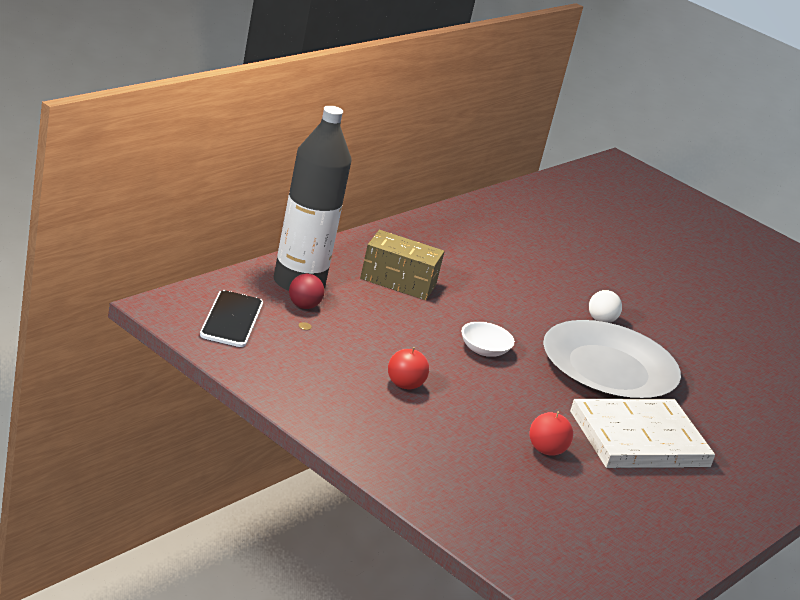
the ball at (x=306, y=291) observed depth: 2.5 meters
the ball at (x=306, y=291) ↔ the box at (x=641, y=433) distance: 0.6 meters
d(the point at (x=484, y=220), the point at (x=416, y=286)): 0.4 meters
